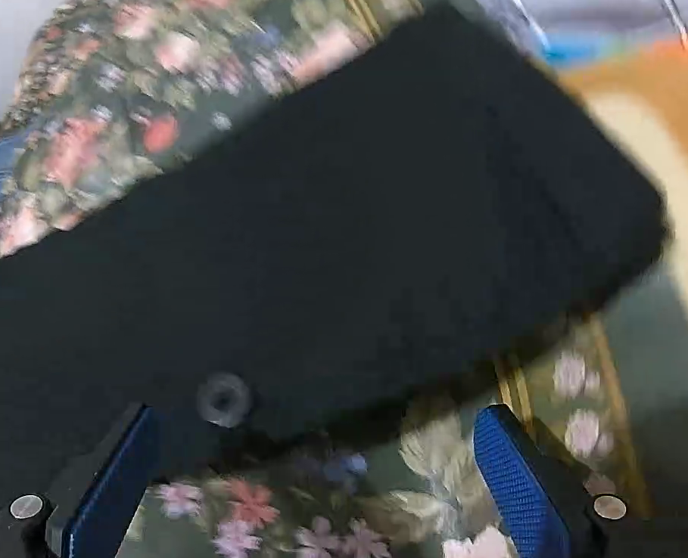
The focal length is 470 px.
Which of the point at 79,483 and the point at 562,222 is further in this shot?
the point at 562,222

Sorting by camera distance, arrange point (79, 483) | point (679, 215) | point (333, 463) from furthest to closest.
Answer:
1. point (333, 463)
2. point (679, 215)
3. point (79, 483)

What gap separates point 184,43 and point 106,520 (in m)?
0.358

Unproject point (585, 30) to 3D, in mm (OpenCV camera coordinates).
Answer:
(126, -128, 194)

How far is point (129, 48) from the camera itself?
34.5 cm

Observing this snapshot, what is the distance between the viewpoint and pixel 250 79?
29.9 centimetres

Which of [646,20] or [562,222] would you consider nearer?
[562,222]

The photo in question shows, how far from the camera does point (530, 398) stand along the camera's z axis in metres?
0.133

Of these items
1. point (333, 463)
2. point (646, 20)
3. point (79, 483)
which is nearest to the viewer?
point (79, 483)

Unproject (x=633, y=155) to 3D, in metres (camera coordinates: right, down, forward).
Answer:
(0.103, -0.044, 0.140)

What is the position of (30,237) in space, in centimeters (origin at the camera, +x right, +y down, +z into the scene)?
(-24.2, -3.4, 30.4)

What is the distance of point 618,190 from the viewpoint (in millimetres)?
131

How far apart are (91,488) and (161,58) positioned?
13.91 inches

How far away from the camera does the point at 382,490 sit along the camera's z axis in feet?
0.479

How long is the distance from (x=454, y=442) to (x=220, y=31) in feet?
1.092

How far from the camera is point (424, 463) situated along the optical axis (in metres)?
0.144

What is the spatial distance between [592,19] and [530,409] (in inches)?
7.95

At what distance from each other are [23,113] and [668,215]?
2.798 feet

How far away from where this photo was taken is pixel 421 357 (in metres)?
0.136

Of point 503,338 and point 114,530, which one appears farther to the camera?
point 503,338

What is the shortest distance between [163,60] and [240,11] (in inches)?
2.89

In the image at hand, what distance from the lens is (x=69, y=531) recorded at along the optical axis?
0.060m

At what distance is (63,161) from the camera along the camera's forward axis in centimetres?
32.1
